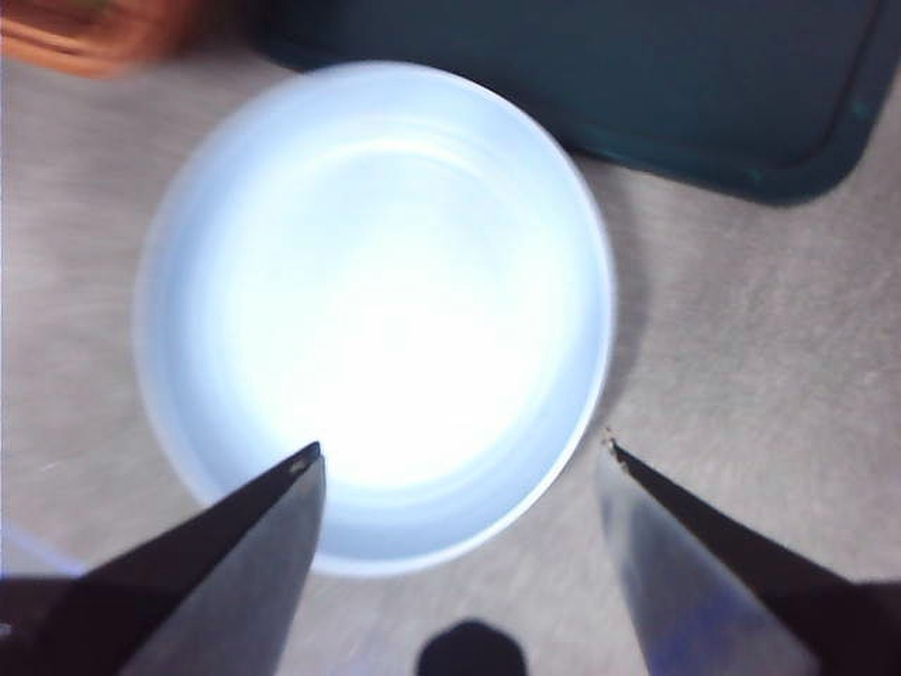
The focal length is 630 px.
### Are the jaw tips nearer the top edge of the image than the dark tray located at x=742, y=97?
no

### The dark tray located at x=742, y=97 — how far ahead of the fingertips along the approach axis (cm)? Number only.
15.0

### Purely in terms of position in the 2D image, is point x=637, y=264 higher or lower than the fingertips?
higher

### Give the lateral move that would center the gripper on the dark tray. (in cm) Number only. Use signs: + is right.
+10.4

